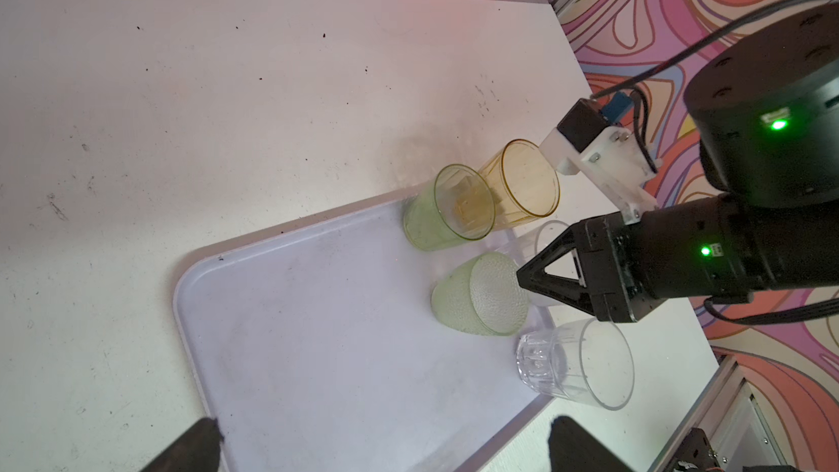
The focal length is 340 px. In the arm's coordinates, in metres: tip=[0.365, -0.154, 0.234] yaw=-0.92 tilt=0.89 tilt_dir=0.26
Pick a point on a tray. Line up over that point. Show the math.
Tray: pixel (366, 406)
Where the gripper would land: (267, 397)
Gap right in the image ~ 0.089 m
Gap up in the image ~ -0.010 m
Image right, in the arm's axes = (cos(yaw), sin(yaw)) = (cos(-0.92), sin(-0.92)) = (0.606, -0.796)
Image up, in the arm's axes = (-sin(yaw), cos(yaw)) = (0.796, 0.606)
Move = gap right * image right + gap up * image up = 0.089 * (0.606, -0.796) + (-0.010) * (0.796, 0.606) = (0.046, -0.077) m
Goal = tip + move = (0.365, -0.154) + (0.046, -0.077) = (0.411, -0.231) m
Length of the move = sqrt(0.046**2 + (-0.077)**2) = 0.090 m
Lined up already (within 0.02 m)? 0.090 >= 0.02, so no
